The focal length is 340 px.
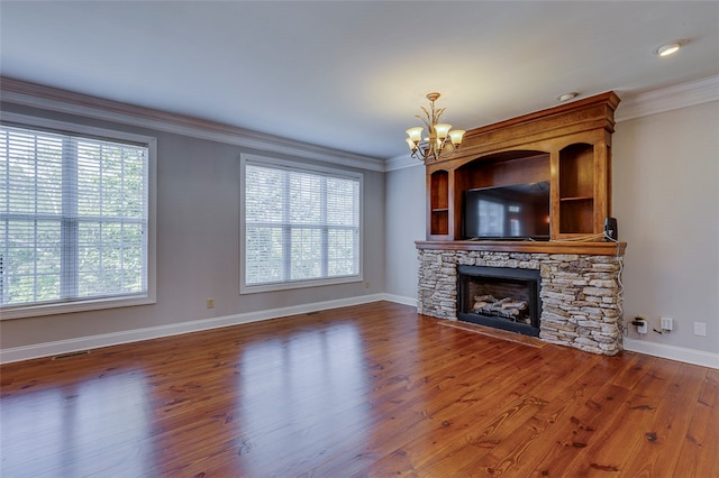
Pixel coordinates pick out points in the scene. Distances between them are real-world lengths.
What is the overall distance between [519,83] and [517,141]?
117 centimetres

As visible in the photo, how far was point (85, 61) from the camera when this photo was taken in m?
2.87

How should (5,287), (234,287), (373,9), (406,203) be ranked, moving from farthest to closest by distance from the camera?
(406,203)
(234,287)
(5,287)
(373,9)

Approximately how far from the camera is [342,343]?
3.90 metres

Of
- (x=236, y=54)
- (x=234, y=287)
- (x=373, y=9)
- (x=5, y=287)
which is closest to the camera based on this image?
(x=373, y=9)

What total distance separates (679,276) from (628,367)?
3.56 feet

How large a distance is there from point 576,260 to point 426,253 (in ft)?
6.89

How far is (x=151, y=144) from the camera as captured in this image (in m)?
4.07

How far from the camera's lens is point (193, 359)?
133 inches

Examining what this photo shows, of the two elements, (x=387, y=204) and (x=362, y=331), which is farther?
(x=387, y=204)

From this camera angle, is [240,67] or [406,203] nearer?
[240,67]

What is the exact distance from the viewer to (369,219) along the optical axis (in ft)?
21.0

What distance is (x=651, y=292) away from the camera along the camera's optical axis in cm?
357

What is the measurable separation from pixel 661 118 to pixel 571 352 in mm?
2610

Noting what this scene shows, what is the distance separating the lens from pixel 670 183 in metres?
3.45

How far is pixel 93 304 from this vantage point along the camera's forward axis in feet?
12.1

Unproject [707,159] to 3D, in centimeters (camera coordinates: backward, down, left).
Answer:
(-325, -76, -333)

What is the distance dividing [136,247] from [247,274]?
55.4 inches

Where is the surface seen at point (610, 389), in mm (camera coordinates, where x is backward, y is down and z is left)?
(-2734, 1216, -2021)

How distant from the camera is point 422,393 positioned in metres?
2.66

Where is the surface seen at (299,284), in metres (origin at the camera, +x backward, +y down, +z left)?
(-5.40, 0.72, 0.96)

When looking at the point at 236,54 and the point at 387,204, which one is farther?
the point at 387,204

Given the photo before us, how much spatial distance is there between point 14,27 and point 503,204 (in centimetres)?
500
